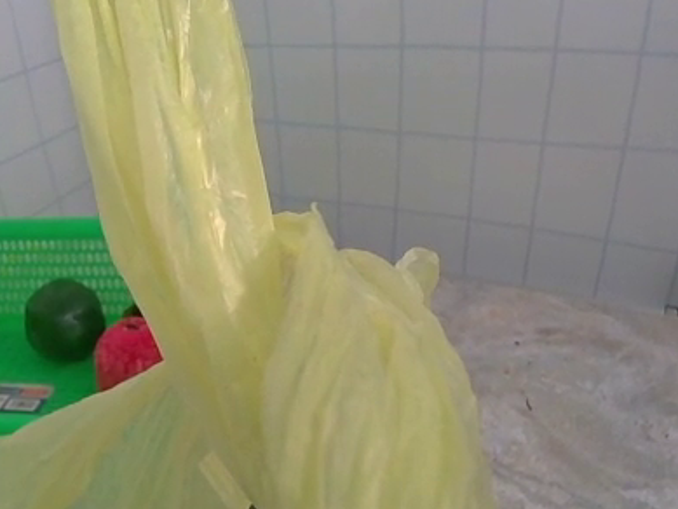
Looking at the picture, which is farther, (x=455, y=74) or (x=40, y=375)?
(x=455, y=74)

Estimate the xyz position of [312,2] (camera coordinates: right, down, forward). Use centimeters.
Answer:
(-2.7, -25.1, 68.7)

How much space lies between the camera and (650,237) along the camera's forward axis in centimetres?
66.7

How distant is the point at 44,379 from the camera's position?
0.536 m

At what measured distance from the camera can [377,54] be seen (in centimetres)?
68.7

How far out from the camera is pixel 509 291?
2.118 feet

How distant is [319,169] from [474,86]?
19.4 centimetres

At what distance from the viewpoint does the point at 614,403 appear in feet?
1.669

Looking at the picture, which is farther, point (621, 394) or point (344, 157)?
point (344, 157)

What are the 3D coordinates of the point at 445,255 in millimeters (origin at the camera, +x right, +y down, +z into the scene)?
(115, 1, 757)

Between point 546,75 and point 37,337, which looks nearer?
point 37,337

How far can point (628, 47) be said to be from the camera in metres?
0.604

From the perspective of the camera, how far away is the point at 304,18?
0.698m

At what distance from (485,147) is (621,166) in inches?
4.90

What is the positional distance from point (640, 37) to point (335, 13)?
0.277m

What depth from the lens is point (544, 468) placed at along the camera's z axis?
0.454 m

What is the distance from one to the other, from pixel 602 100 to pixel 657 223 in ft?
0.425

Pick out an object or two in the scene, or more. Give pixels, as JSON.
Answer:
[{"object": "plastic bag", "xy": [309, 431]}]
